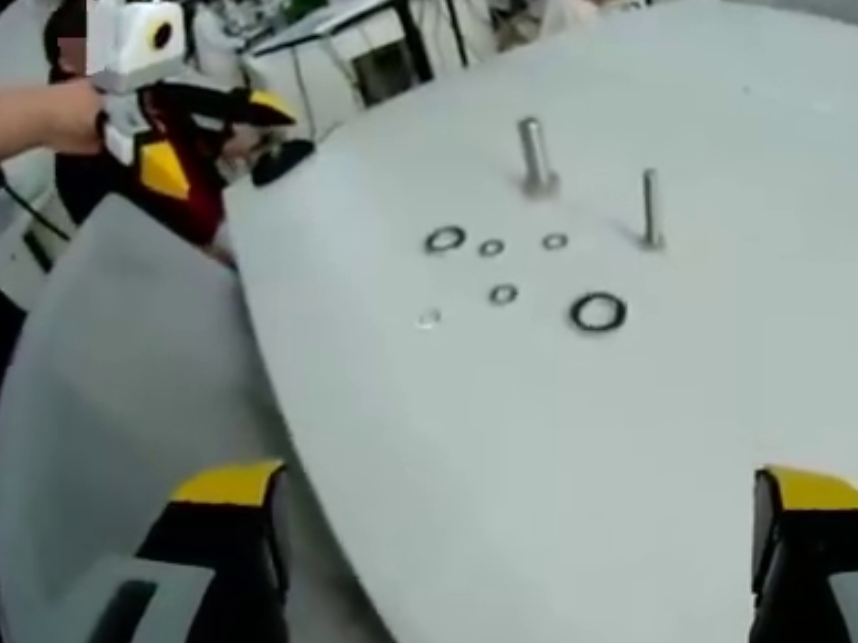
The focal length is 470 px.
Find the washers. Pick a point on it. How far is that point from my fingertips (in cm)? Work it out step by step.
Where the fingertips would meet: at (512, 484), depth ≈ 12.5 cm
Washers: at (597, 311), depth ≈ 28.1 cm
Forward = object depth − fingertip depth = 28.1 − 12.5 = 15.6 cm
Right of the fingertips ≈ 5.6 cm
Down from the fingertips ≈ -3.6 cm
Distance = √(forward² + right² + down²) = √(15.6² + 5.6² + (-3.6)²) = 17.0 cm
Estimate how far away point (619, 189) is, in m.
0.38
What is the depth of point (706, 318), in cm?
25.6
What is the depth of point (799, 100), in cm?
45.4
